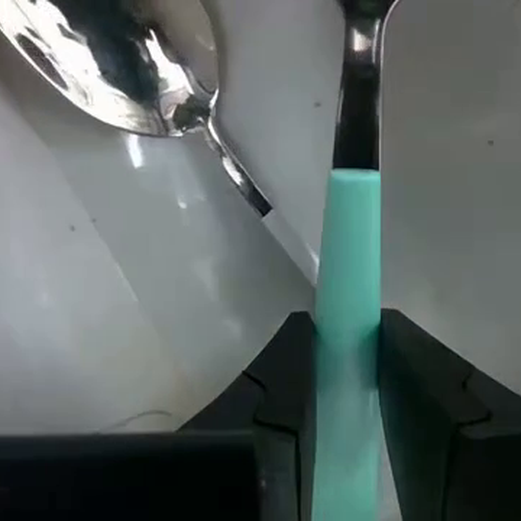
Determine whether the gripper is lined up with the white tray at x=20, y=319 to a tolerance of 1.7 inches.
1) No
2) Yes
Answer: 1
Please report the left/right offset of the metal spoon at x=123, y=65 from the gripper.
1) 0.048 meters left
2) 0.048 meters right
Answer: 1
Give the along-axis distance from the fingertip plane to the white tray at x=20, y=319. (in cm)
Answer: 0.9 centimeters.
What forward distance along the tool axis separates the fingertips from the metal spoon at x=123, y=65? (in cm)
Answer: 0.6 centimeters.
